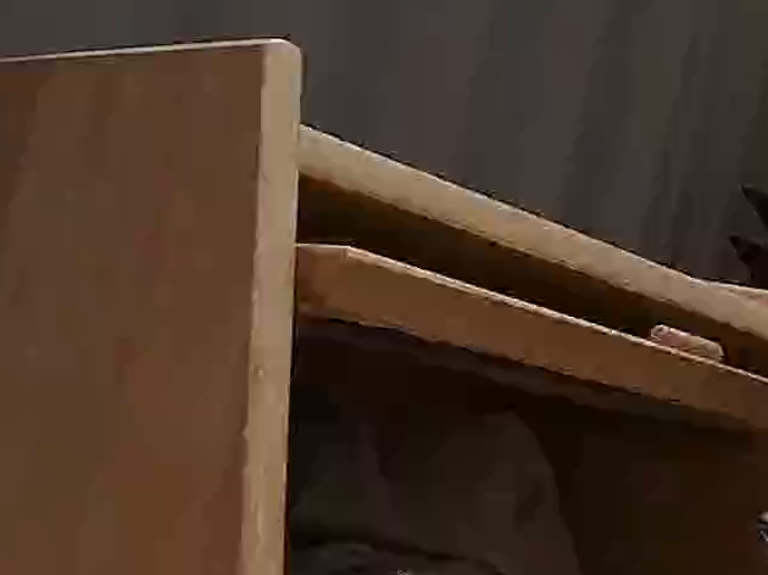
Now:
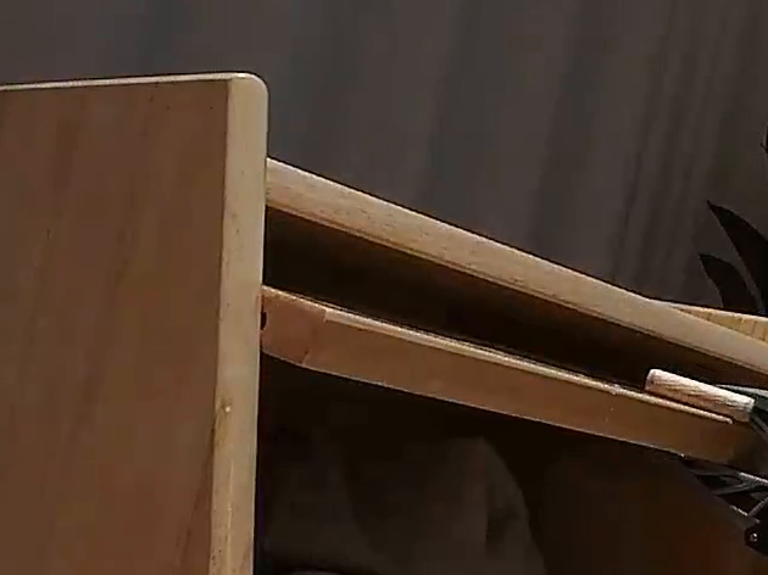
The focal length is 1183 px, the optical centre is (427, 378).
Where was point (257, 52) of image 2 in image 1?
[291, 25]
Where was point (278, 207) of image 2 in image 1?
[313, 175]
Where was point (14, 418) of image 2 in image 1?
[48, 386]
